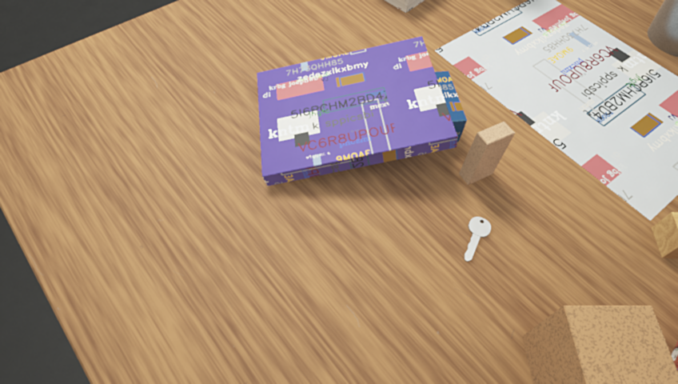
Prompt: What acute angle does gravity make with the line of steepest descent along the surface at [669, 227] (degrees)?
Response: 0

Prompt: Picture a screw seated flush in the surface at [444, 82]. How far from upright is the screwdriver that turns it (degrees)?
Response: 0

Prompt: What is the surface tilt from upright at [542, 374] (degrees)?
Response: 0

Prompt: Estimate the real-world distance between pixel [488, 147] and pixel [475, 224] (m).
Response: 0.073

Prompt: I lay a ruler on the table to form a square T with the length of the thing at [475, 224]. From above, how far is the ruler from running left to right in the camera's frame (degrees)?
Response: 24

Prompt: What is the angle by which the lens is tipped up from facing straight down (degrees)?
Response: 33

